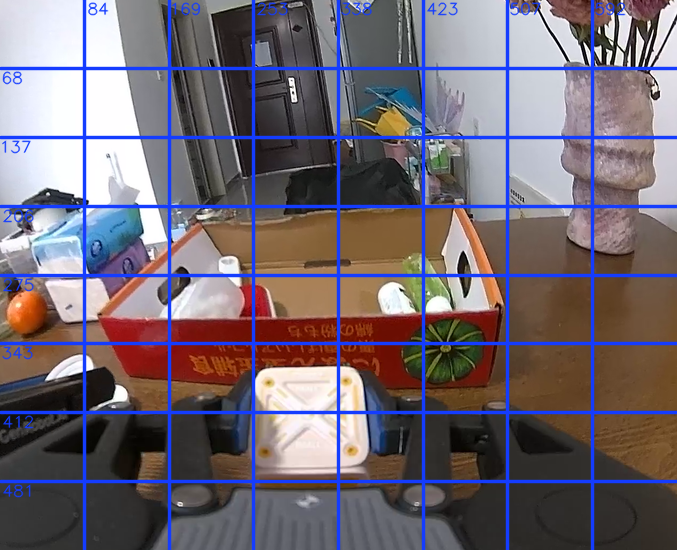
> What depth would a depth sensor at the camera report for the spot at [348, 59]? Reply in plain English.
I'd say 267.9 centimeters.
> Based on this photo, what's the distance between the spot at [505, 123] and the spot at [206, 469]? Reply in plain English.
Somewhere around 160.1 centimeters.
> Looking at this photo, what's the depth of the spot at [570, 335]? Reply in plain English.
It's roughly 32.3 centimeters from the lens.
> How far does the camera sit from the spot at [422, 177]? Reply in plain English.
It's 198.6 centimeters away.
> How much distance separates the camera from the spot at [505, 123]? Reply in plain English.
It's about 137.3 centimeters away.
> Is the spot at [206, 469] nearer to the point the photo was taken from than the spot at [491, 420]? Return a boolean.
True
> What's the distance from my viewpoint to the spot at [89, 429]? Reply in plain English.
Estimated at 7.1 centimeters.
